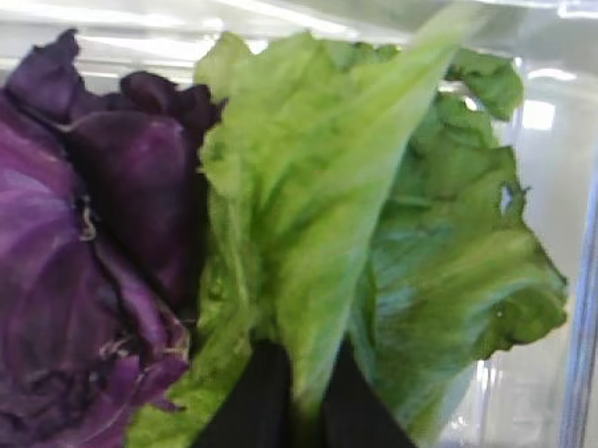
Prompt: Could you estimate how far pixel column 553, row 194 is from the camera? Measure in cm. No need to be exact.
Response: 16cm.

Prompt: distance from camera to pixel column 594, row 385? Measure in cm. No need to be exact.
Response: 17cm.

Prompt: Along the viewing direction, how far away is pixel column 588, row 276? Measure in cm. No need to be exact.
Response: 17cm.

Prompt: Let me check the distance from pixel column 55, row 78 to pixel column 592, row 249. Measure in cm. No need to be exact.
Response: 13cm.

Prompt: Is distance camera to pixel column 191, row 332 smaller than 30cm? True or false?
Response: True.

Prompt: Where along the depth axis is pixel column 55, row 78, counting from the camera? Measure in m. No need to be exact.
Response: 0.14m.

